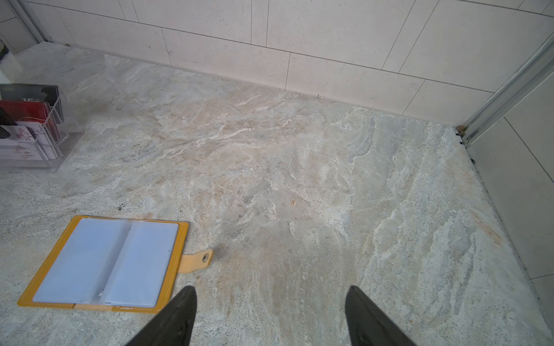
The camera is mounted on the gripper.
The distance between the lens and the cards at [36, 113] is 12.1 inches.
Lining the jaws up with the cards at [36, 113] requires a translation of 14.2 inches to the left and 1.9 inches up.
